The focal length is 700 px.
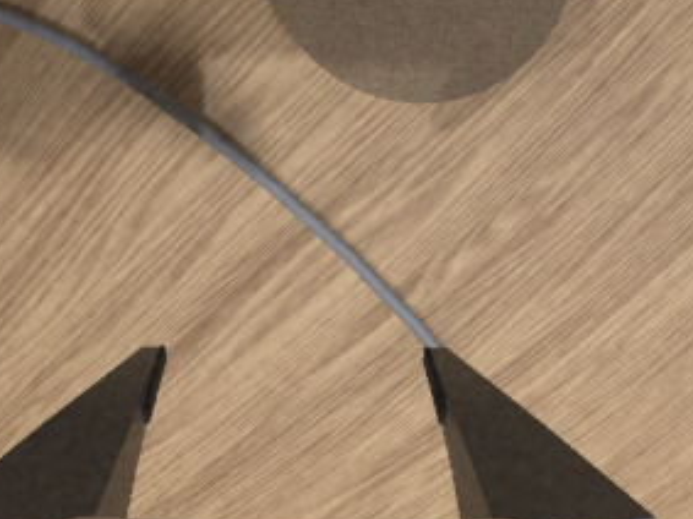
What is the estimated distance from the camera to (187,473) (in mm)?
313

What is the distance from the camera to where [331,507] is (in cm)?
32.8

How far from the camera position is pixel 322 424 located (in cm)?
30.1

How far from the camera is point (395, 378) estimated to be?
0.291 meters

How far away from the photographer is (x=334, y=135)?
9.43 inches

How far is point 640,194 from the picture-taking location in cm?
25.7

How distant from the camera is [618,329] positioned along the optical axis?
0.287 m
